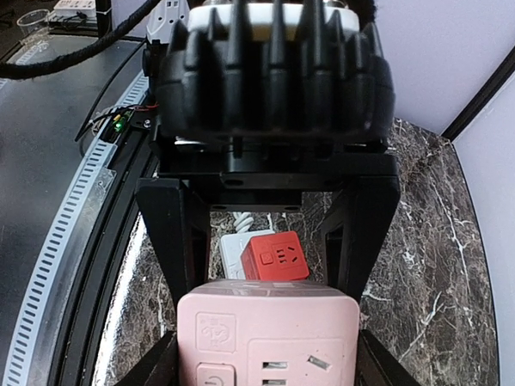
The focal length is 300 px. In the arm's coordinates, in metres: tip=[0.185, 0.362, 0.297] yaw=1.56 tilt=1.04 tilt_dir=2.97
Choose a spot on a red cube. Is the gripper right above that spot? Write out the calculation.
Red cube: pixel (272, 257)
Spot straight below the gripper: (267, 347)
Offset right in the picture ≈ 0.058 m
Offset up in the picture ≈ 0.112 m
Picture right, in the arm's axes = (cos(yaw), sin(yaw)) = (cos(1.56), sin(1.56)) = (0.011, 1.000)
Picture up, in the arm's axes = (-sin(yaw), cos(yaw)) = (-1.000, 0.011)
Move = offset right × picture right + offset up × picture up = 0.058 × (0.011, 1.000) + 0.112 × (-1.000, 0.011) = (-0.111, 0.059) m
New position = tip + move = (0.185, 0.362) + (-0.111, 0.059) = (0.074, 0.421) m
Length of the move = √((-0.111)² + 0.059²) = 0.126 m
Lined up (within 0.02 m)? 0.126 ≥ 0.02, so no
